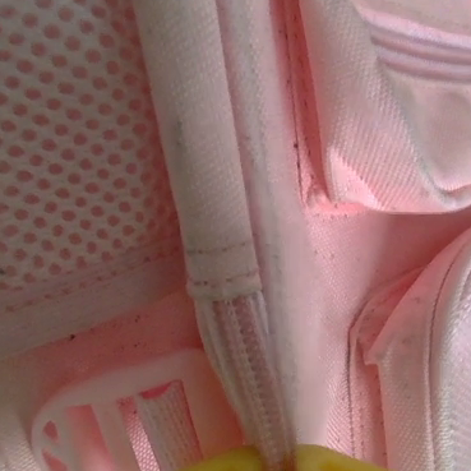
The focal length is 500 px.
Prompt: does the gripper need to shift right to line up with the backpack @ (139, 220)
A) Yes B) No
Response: B) No

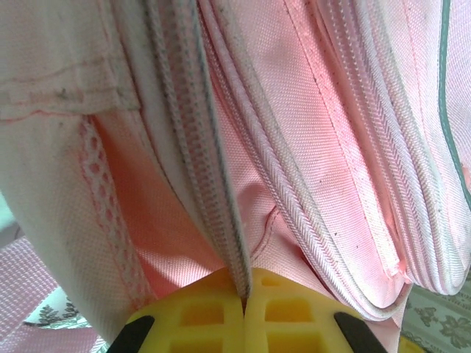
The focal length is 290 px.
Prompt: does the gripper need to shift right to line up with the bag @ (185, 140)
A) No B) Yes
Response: A) No

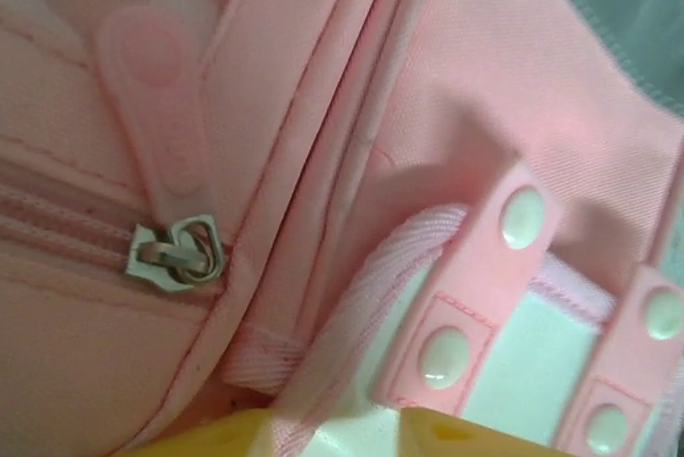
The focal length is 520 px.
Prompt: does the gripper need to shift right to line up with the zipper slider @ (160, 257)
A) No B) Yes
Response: A) No

